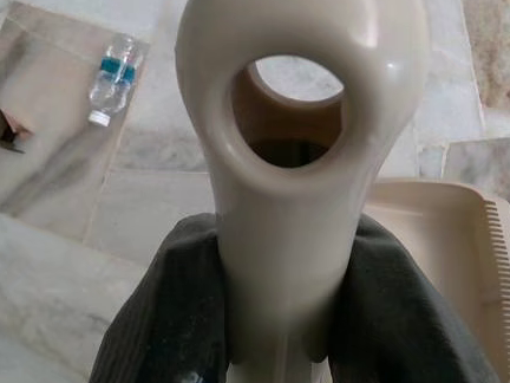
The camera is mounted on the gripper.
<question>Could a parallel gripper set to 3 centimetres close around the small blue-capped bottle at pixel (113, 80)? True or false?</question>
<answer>false</answer>
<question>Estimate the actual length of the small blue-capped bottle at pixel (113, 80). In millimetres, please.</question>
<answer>132 millimetres</answer>
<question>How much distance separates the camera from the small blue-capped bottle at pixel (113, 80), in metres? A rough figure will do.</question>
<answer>0.67 metres</answer>
